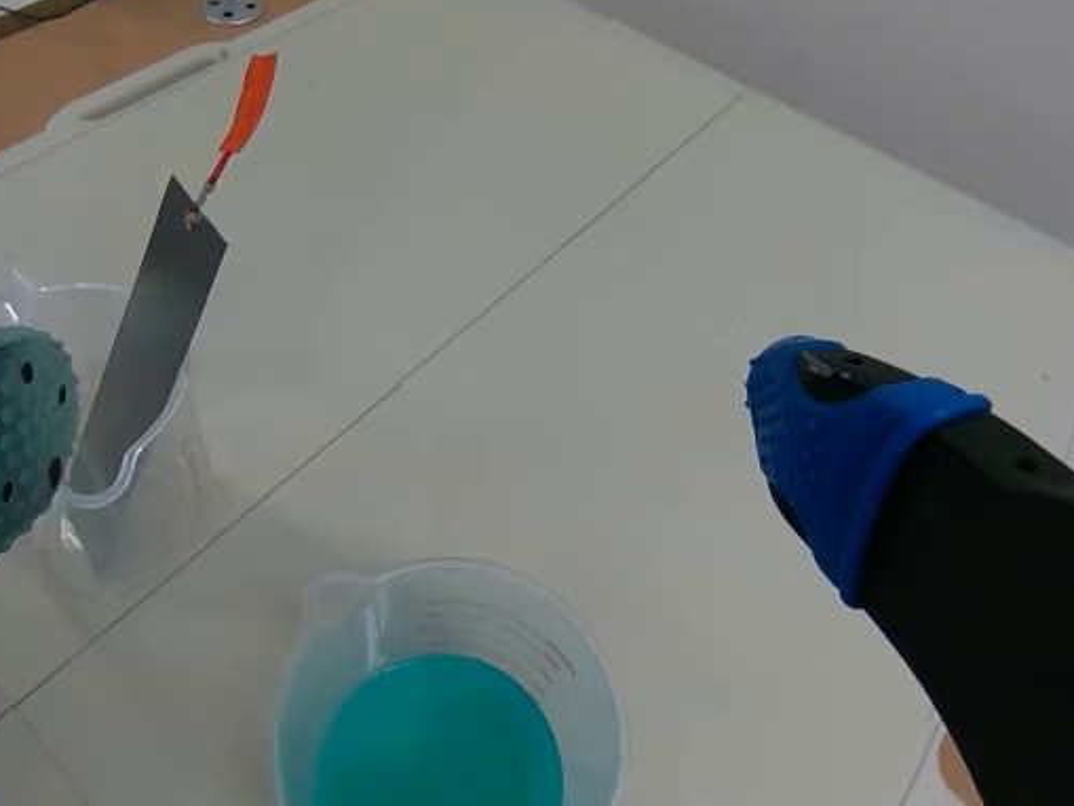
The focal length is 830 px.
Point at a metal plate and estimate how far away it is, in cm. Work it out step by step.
Position in the image: (226, 11)
Edge pixels: (201, 8), (262, 8)
Apparent span = 262 - 201 = 61 px
Physical span ≈ 6.9 cm
Depth = focal length * physical span / apparent span = 830 * 6.9 / 61 = 93.9 cm
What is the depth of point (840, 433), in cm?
9.3
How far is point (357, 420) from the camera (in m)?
0.379
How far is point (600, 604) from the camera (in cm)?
33.6
